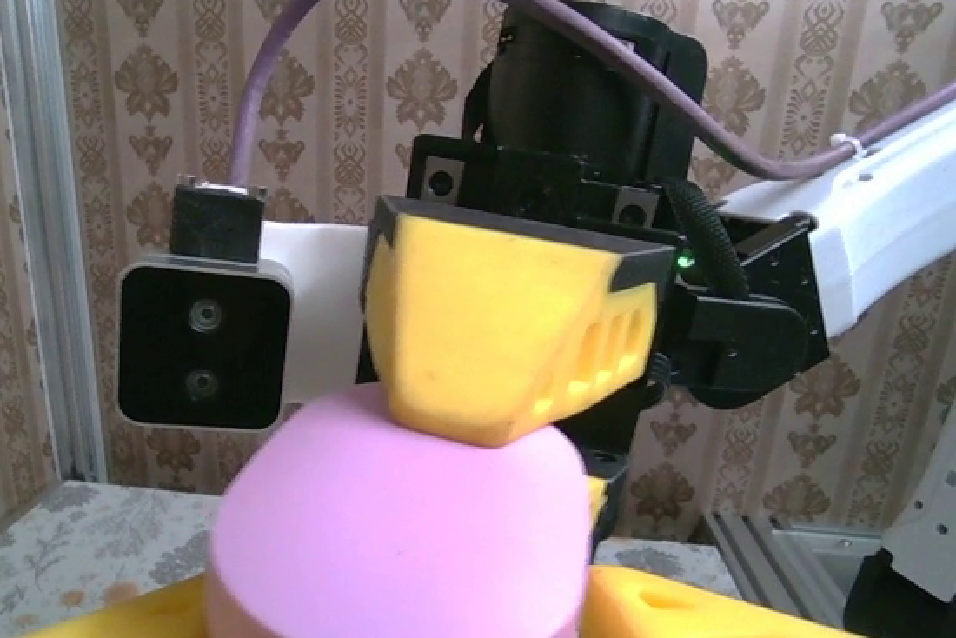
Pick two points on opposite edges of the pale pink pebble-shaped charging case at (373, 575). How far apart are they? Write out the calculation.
Physical span ~ 3.7 cm
Edge pixels: (209, 575), (584, 575)
Span in pixels = 584 - 209 = 375 px
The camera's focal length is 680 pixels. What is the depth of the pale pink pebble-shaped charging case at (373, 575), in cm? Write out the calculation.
Depth = focal length * physical span / span in pixels = 680 * 3.7 / 375 = 6.7 cm
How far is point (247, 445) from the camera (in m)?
0.798
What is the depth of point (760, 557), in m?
0.663
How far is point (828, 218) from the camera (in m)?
0.253
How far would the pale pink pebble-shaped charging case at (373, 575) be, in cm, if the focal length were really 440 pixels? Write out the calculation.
Depth = focal length * physical span / span in pixels = 440 * 3.7 / 375 = 4.3 cm
